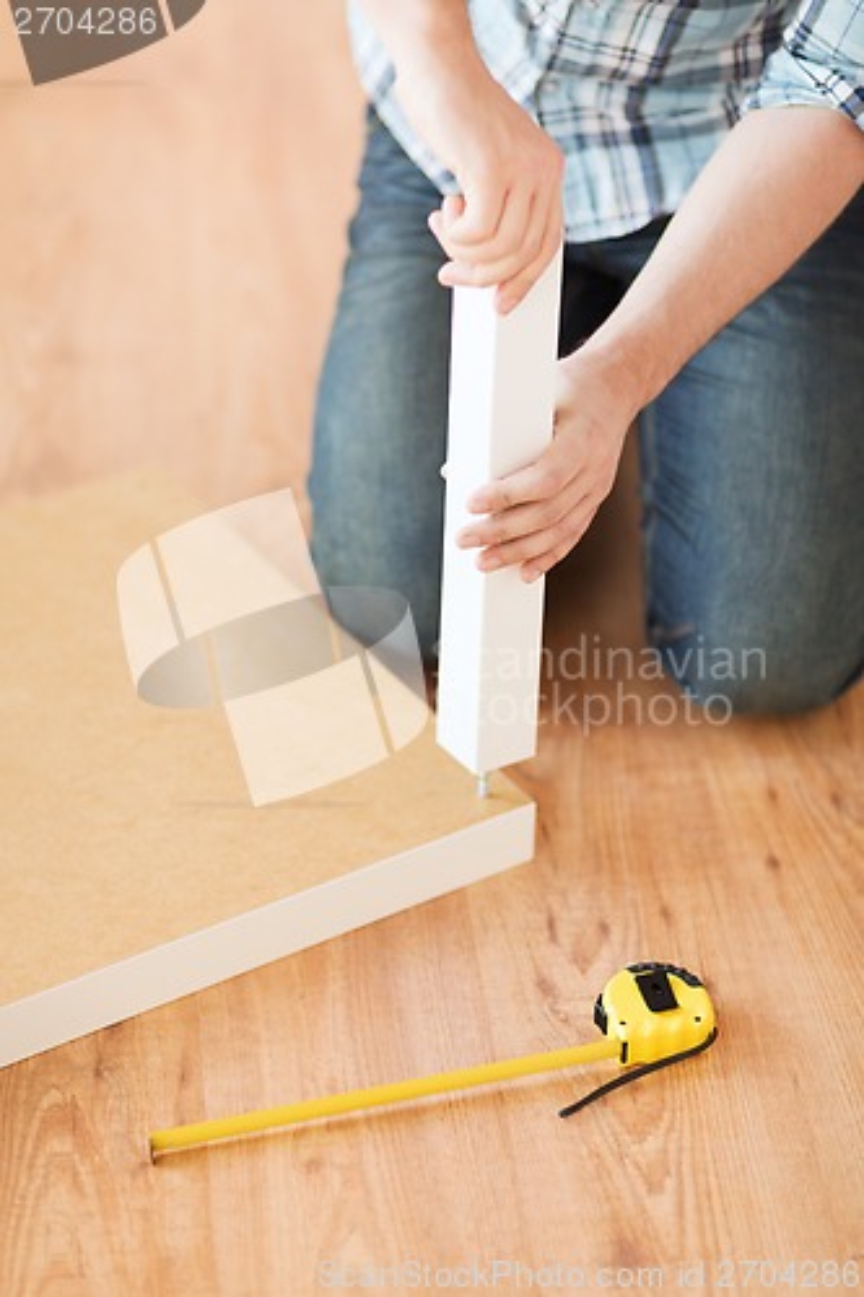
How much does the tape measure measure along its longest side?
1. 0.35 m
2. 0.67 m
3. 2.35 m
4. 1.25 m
1
